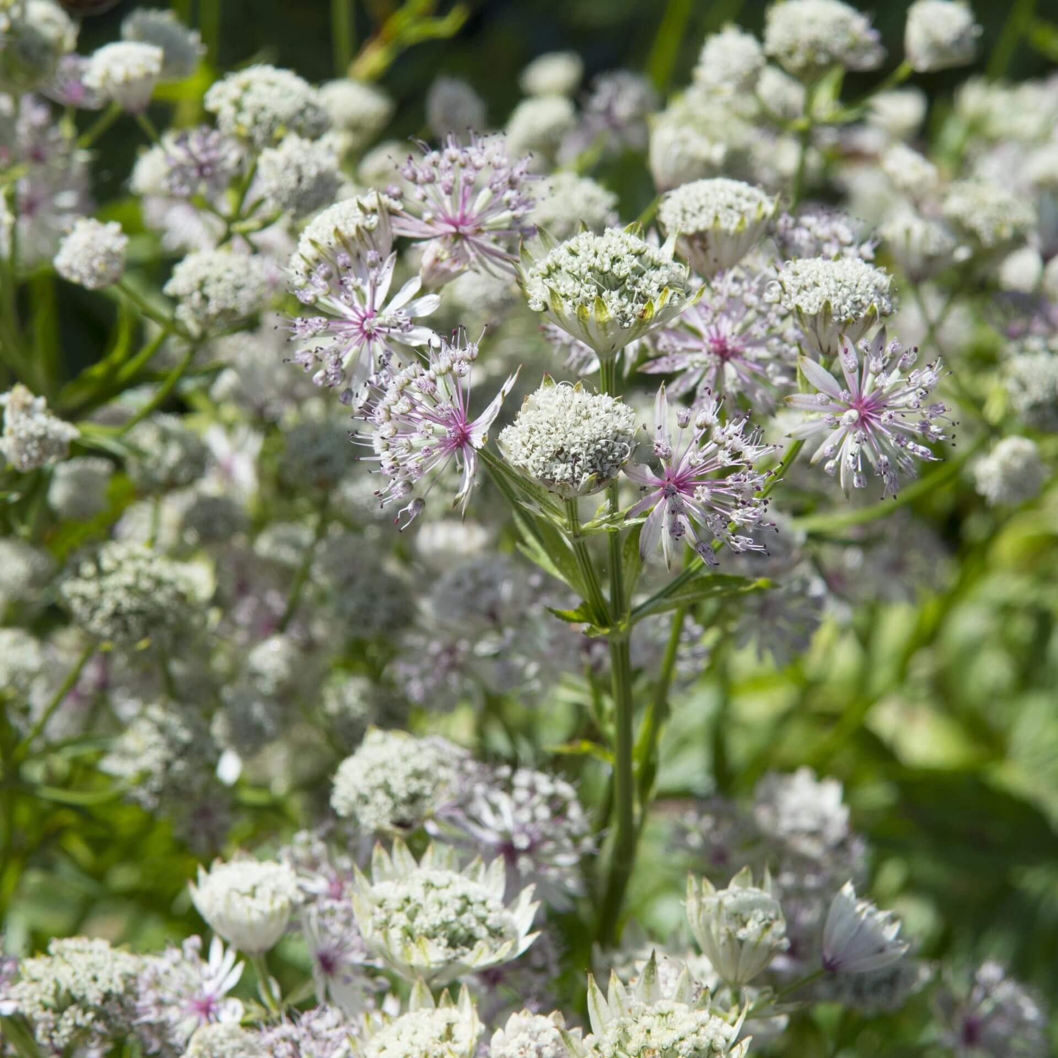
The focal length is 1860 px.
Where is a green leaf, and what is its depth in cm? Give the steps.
Location: (698, 593)
Edge pixels: (632, 611), (770, 581)
Size in the image = sqrt((770 - 632)**2 + (611 - 581)**2) = 141 px
Actual size ~ 2.2 cm
Distance = focal length * actual size / size in the image = 1860 * 2.2 / 141 = 29.0 cm
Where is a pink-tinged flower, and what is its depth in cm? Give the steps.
Location: (428, 423)
Edge pixels: (397, 518), (463, 330)
Size in the image = sqrt((463 - 397)**2 + (518 - 330)**2) = 199 px
Actual size ~ 2.9 cm
Distance = focal length * actual size / size in the image = 1860 * 2.9 / 199 = 27.1 cm
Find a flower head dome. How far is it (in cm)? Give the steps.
Location: (439, 913)
Edge pixels: (352, 896), (536, 934)
Size in the image = sqrt((536 - 352)**2 + (934 - 896)**2) = 188 px
Actual size ~ 2.8 cm
Distance = focal length * actual size / size in the image = 1860 * 2.8 / 188 = 27.7 cm
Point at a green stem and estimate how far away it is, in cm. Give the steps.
Location: (305, 567)
Edge pixels: (281, 631), (327, 497)
Size in the image = sqrt((327 - 281)**2 + (631 - 497)**2) = 142 px
Actual size ~ 2.8 cm
Distance = focal length * actual size / size in the image = 1860 * 2.8 / 142 = 36.7 cm
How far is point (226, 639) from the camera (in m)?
0.393
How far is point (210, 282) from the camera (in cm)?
33.5
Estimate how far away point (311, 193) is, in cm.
33.1
